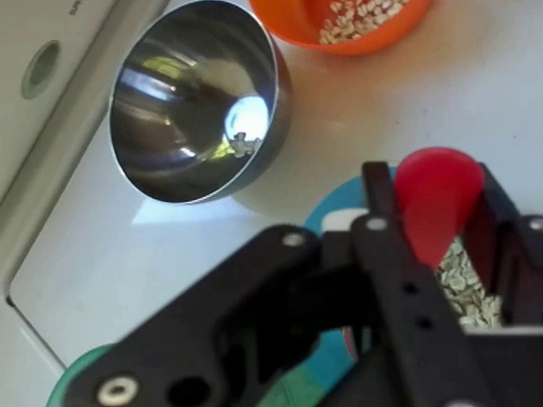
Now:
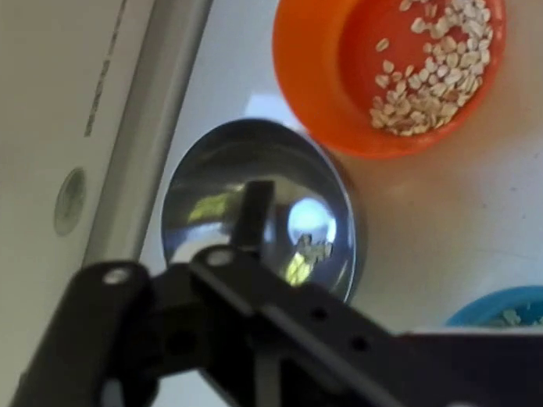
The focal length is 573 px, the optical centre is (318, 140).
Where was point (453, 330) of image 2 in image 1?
on the gripper
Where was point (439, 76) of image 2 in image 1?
[383, 8]
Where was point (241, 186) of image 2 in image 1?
[192, 66]
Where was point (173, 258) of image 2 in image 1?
[117, 113]
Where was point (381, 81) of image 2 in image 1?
[335, 7]
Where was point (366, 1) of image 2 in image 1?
out of view
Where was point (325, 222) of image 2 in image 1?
[258, 118]
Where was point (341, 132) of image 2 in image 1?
[288, 33]
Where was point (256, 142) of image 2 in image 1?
[213, 24]
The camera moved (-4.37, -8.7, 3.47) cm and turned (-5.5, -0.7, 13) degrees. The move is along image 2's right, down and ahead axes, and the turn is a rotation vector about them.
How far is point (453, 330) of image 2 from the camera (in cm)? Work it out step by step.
Same point in image 1: it moves with the camera, so can't triangulate
Depth ~ 9.9 cm
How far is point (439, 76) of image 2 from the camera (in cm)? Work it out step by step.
Same point in image 1: (383, 8)
Lens distortion: small
With the camera's turn undone = (383, 8) rotated by (5.5, 0.7, -13) degrees = (353, -64)
Parallax in y = -64 - 76 = -140 px
Pixels from centre = -64 - 140 = -204 px
Depth = (focal length * move down - pixels from centre * move ahead) / parallax = (573 * (-8.7) - (-204) * 3.47) / (-140) = (-4985.1 - (-707.88)) / (-140) = -4277.22 / (-140) = 30.6 cm
